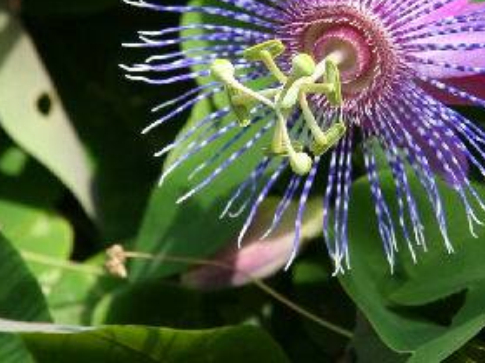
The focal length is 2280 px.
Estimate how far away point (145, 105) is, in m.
0.47
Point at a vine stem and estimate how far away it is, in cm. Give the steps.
Position in the image: (192, 261)
Edges: (21, 250), (352, 334)
Span in pixels = sqrt((352 - 21)**2 + (334 - 250)**2) = 341 px
Physical span ~ 6.6 cm
Depth = focal length * physical span / span in pixels = 2280 * 6.6 / 341 = 44.1 cm
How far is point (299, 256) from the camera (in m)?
0.42
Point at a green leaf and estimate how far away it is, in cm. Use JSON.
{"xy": [4, 51], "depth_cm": 46.1}
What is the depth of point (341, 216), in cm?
40.9
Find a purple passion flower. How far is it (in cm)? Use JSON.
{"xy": [338, 52], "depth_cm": 40.3}
